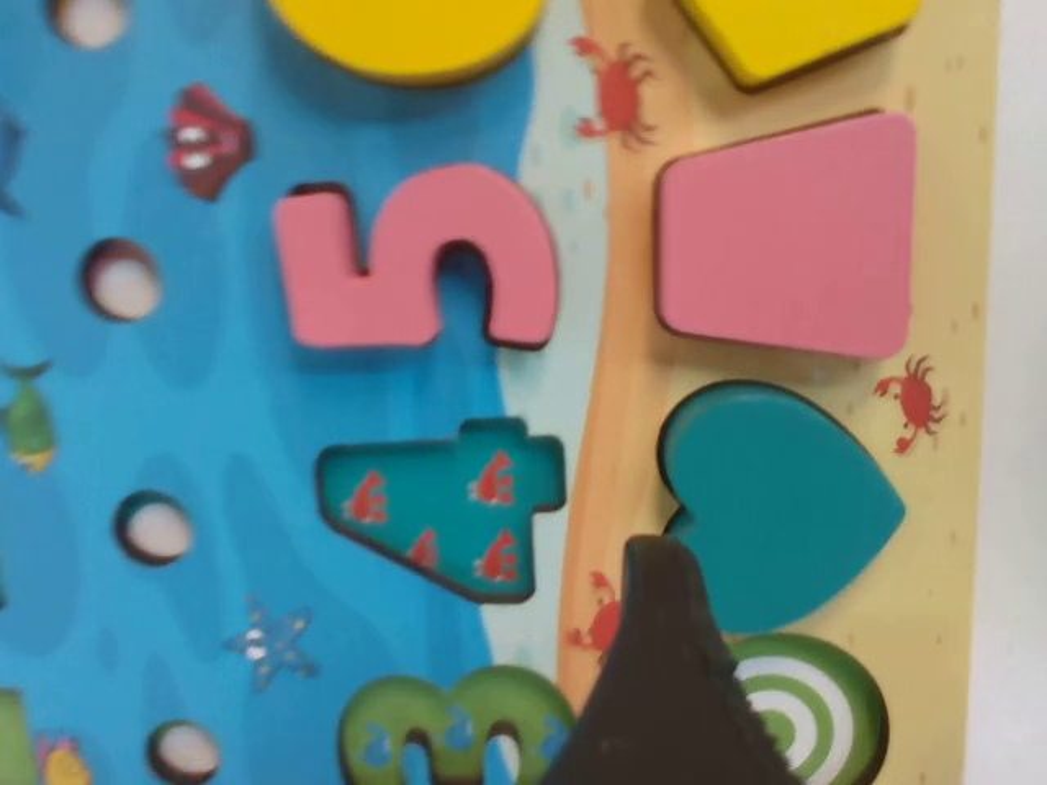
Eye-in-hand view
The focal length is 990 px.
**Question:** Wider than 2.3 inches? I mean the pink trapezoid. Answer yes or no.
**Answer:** no

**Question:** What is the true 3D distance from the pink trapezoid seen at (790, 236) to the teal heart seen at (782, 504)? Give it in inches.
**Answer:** 1.5 inches

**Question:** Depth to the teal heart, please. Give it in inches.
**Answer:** 5.5 inches

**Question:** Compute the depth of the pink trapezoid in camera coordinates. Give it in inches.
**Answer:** 5.2 inches

